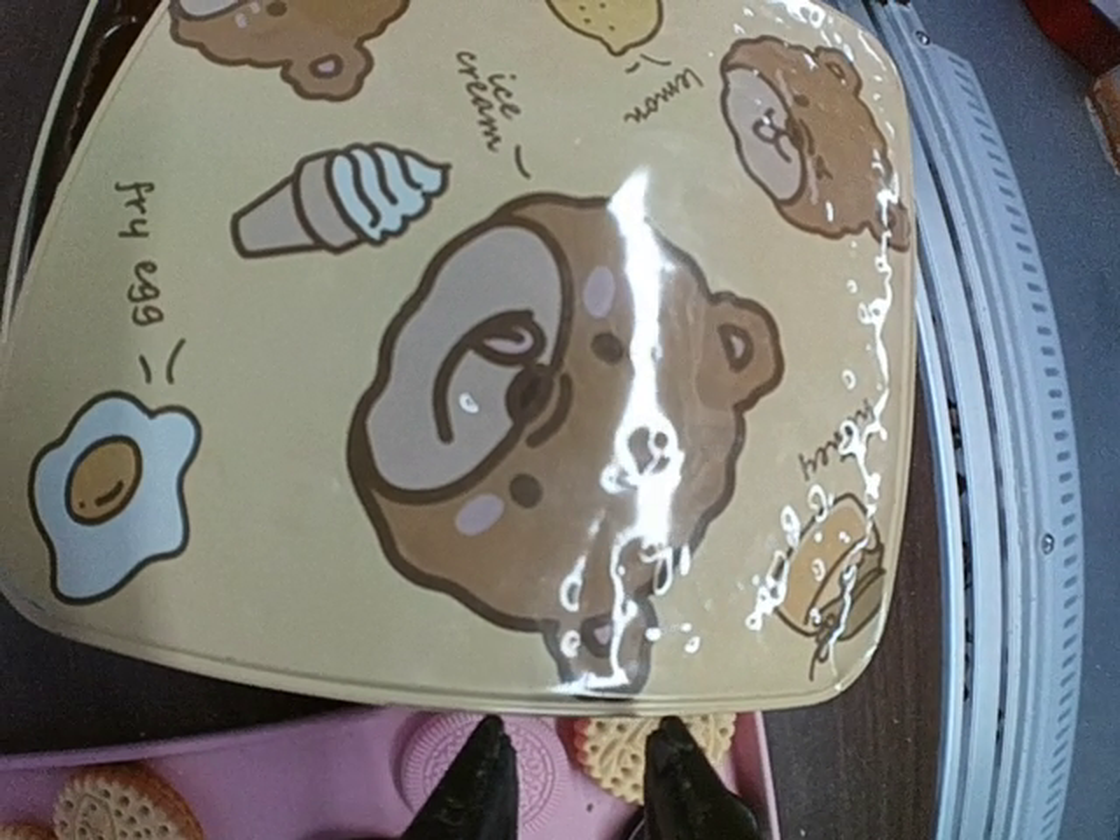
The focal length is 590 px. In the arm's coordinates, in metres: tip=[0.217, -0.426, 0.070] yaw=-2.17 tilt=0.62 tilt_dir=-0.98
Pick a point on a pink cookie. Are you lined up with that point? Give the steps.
Pink cookie: at (441, 735)
Going straight down, the gripper lands at: (576, 736)
Error right in the picture ~ -0.023 m
Error up in the picture ~ -0.018 m
Picture right, in the arm's axes = (cos(yaw), sin(yaw)) = (cos(-2.17), sin(-2.17)) = (-0.564, -0.826)
Picture up, in the arm's axes = (-sin(yaw), cos(yaw)) = (0.826, -0.564)
Move = error right * picture right + error up * picture up = -0.023 * (-0.564, -0.826) + (-0.018) * (0.826, -0.564) = (-0.002, 0.029) m
Goal = tip + move = (0.217, -0.426) + (-0.002, 0.029) = (0.215, -0.397) m
Distance to move = sqrt((-0.002)**2 + 0.029**2) = 0.029 m
Lined up (within 0.02 m)? 0.029 >= 0.02, so no
